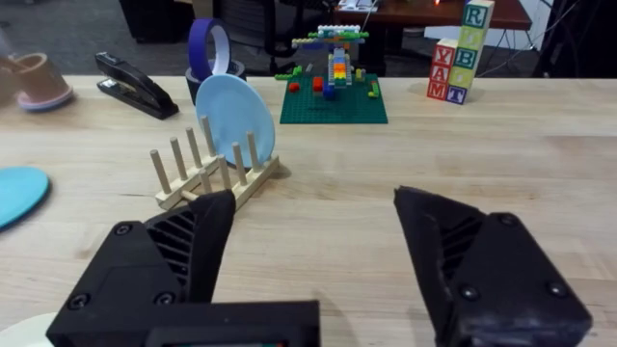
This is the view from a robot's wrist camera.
Q: Along the viewing direction, how far away is the point at (450, 195)? Roughly is fine.
A: 40 cm
Q: Please determine how far apart the point at (294, 192) and the point at (32, 33) are. Roughly is fine.
A: 431 cm
Q: Compute the depth of the point at (219, 144) in camera coordinates. Roughly is fine.
A: 44 cm
Q: How far back is the point at (32, 33) relative to the point at (294, 192), as seen by the camera? Roughly is fine.
A: 305 cm
Q: How far away from the viewer does the point at (330, 201) sit? Roughly is fine.
A: 40 cm
Q: Give an estimate of the distance between the point at (89, 92) and the point at (330, 201). Roughly is fine.
A: 50 cm
Q: Estimate how far from the lens the point at (89, 92) is. Roughly is fine.
A: 62 cm
Q: What's the spatial distance between the point at (248, 253) and the point at (219, 144)? Roughly is fine.
A: 15 cm
